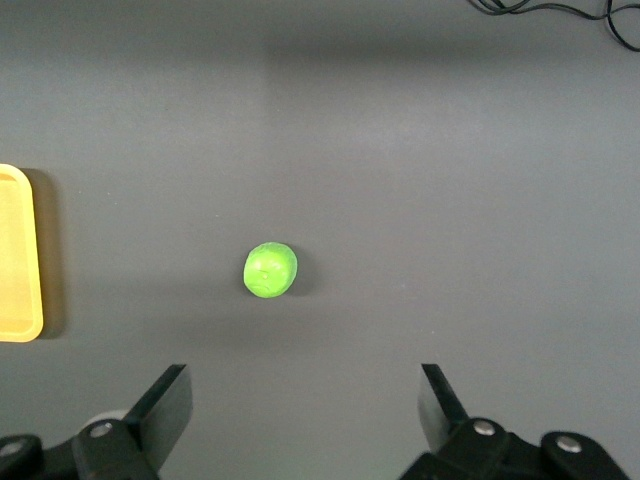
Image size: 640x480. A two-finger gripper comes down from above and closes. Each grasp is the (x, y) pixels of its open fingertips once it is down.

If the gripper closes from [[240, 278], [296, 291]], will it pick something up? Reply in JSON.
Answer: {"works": true}

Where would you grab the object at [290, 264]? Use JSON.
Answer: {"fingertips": [[243, 250], [297, 286]]}

